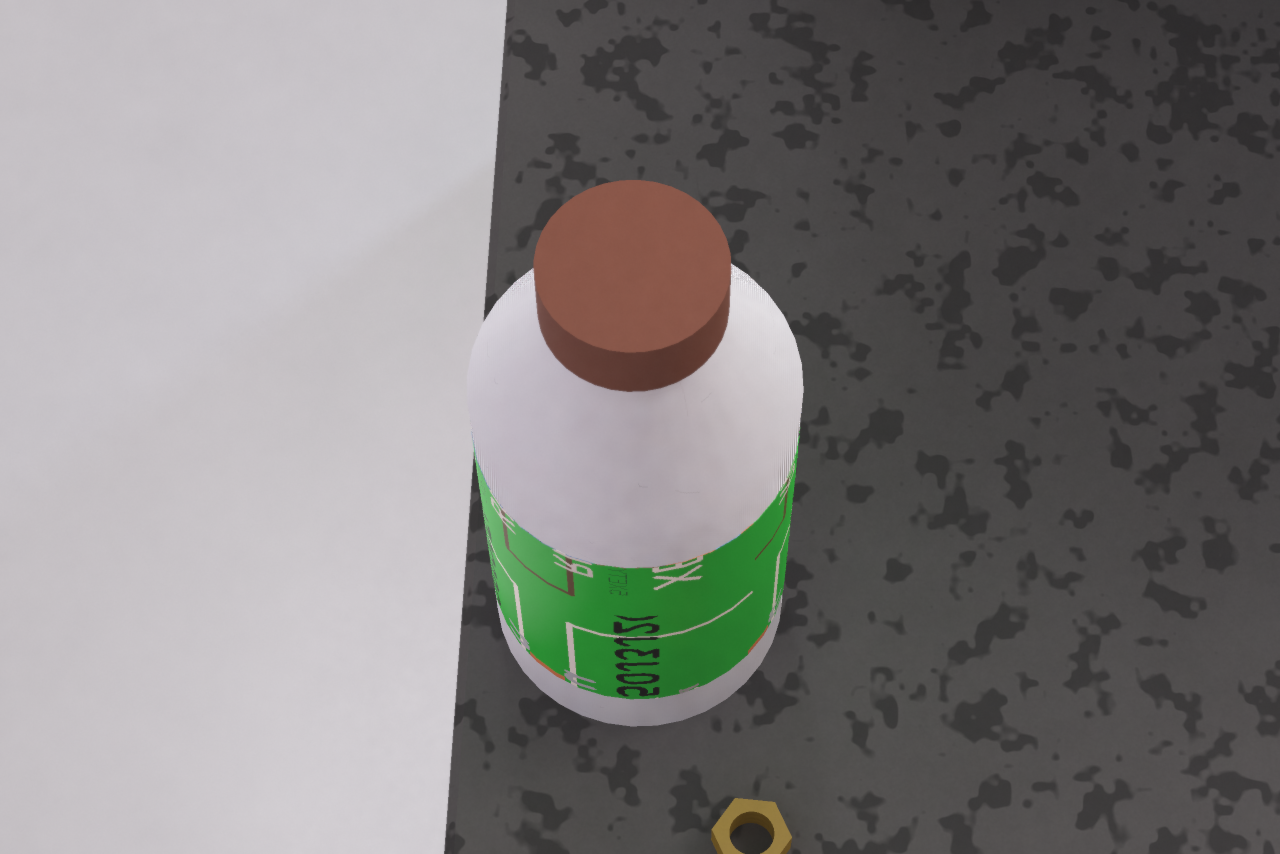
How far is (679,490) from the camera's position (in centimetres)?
42.8

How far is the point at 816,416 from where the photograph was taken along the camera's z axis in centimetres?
54.0

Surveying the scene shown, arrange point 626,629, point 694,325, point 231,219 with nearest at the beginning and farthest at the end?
point 694,325
point 626,629
point 231,219

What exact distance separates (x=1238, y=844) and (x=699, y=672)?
10.6 centimetres

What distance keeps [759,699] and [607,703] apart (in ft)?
0.102

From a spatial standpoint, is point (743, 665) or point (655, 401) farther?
point (743, 665)

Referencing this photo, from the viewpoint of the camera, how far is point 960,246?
0.557 meters

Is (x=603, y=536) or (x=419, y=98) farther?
(x=419, y=98)

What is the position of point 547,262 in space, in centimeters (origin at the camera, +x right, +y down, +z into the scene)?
(-1.4, -2.5, 40.9)

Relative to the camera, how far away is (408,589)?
1.403m

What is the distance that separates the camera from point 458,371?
1.459 meters

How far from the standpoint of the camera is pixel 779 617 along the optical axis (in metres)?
0.519

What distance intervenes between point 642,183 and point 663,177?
15.1 cm

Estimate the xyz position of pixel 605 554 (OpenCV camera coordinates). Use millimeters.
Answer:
(-6, 21, 439)

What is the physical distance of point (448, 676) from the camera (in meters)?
1.382

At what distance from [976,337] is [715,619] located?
107 mm

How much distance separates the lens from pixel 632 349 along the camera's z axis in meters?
0.402
